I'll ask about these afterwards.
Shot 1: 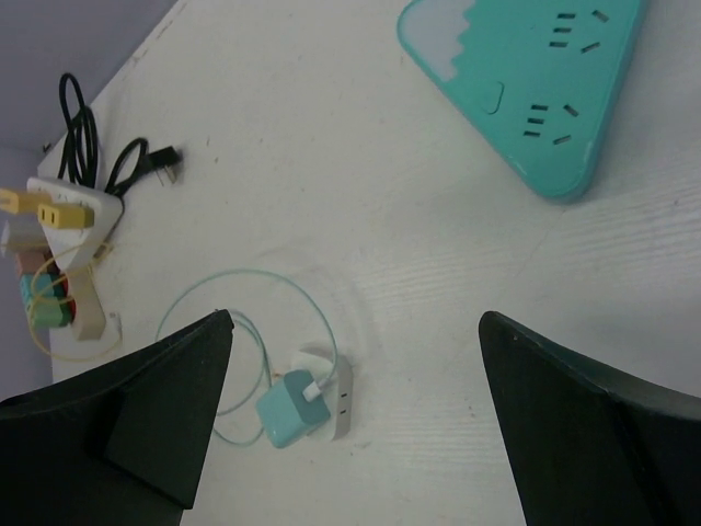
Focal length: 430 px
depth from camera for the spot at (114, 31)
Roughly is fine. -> 22 inches.
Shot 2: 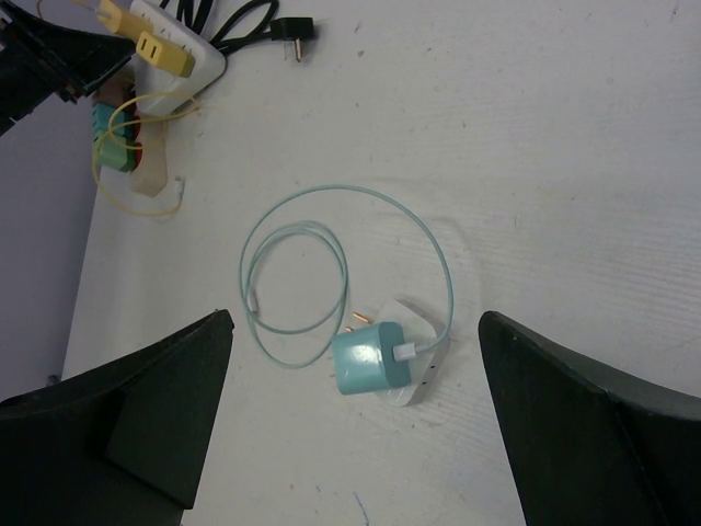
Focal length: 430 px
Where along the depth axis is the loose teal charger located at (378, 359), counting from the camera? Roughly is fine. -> 11 inches.
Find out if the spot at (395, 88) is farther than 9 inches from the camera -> Yep.
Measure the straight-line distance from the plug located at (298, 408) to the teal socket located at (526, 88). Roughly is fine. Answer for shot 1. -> 9 inches.
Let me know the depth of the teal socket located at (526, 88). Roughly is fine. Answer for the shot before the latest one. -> 8 inches.
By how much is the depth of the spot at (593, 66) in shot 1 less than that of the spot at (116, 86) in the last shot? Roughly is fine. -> 15 inches.
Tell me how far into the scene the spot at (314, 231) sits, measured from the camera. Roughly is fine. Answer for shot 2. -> 15 inches.
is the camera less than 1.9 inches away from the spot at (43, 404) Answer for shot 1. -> Nope.
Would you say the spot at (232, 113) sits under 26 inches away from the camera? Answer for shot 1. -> Yep.
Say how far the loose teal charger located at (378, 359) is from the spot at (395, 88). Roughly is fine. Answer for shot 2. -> 8 inches.
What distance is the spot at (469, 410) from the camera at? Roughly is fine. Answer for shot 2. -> 11 inches.
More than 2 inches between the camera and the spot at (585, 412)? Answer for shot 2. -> Yep.
